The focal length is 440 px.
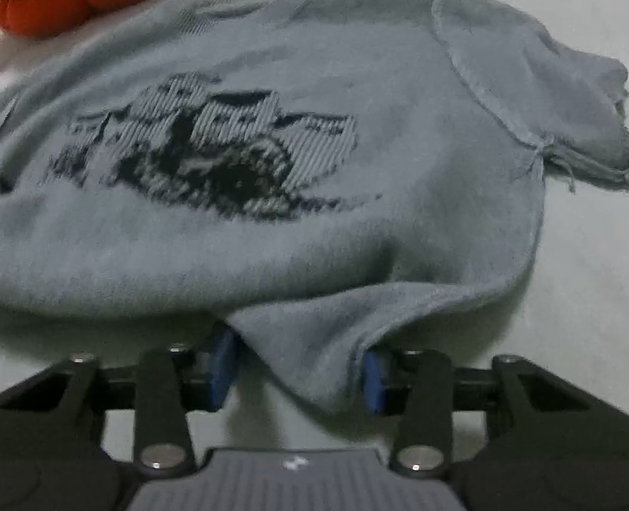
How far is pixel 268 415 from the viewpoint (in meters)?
0.14

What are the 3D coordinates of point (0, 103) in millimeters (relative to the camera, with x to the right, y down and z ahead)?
(-286, -134, 308)

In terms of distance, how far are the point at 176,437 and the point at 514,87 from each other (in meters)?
0.24

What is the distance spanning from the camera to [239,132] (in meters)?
0.23

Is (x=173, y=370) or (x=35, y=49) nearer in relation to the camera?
(x=173, y=370)

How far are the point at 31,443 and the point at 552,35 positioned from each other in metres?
0.35

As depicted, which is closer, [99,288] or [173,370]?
[173,370]

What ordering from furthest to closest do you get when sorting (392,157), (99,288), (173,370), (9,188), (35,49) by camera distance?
1. (35,49)
2. (9,188)
3. (392,157)
4. (99,288)
5. (173,370)

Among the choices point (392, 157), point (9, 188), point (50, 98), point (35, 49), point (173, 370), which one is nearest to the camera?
point (173, 370)

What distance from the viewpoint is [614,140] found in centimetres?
17.2

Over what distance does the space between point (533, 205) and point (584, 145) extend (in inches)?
1.90

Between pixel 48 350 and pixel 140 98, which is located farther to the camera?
pixel 140 98

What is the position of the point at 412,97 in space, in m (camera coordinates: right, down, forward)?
(0.054, -0.086, 0.225)

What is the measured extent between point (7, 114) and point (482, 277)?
361 millimetres

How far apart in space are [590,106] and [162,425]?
0.760 feet

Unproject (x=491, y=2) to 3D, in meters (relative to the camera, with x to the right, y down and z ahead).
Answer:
(0.130, -0.178, 0.258)

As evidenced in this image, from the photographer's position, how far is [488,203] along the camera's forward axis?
0.18 m

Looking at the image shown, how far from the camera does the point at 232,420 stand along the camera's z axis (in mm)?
139

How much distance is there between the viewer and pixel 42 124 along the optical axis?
0.27 metres

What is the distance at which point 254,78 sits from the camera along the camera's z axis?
262 mm

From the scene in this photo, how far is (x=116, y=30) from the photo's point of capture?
0.32 metres

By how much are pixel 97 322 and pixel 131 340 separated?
0.02 meters

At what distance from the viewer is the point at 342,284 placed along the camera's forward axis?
0.419ft
